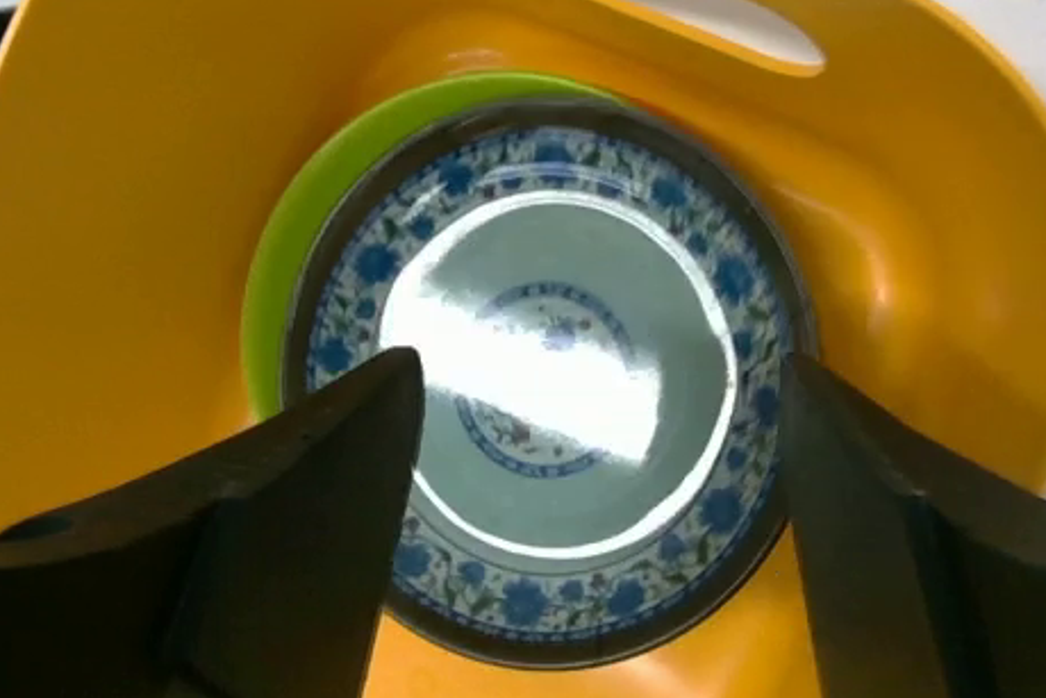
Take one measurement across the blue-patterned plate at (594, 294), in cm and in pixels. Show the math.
True size ≈ 14.7 cm
Edge pixels: (435, 127), (688, 623)
Size in the image = sqrt((688 - 435)^2 + (623 - 127)^2) = 557 px
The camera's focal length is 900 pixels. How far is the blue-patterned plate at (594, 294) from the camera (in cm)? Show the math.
Distance = focal length * true size / size in the image = 900 * 14.7 / 557 = 23.8 cm
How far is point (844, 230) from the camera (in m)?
0.25
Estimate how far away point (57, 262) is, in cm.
21.2
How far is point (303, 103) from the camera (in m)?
0.25
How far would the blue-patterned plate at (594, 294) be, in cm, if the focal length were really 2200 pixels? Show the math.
Distance = focal length * true size / size in the image = 2200 * 14.7 / 557 = 58.1 cm
